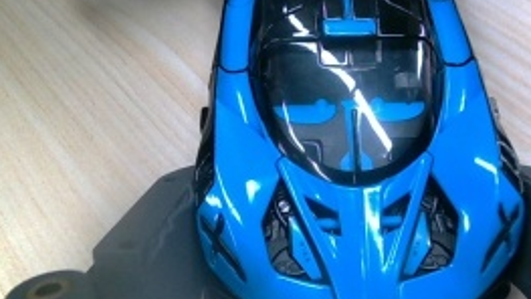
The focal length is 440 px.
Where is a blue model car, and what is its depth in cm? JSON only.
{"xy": [360, 213], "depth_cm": 8.5}
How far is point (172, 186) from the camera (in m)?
0.081
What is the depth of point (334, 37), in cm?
8.3
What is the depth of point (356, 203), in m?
0.080
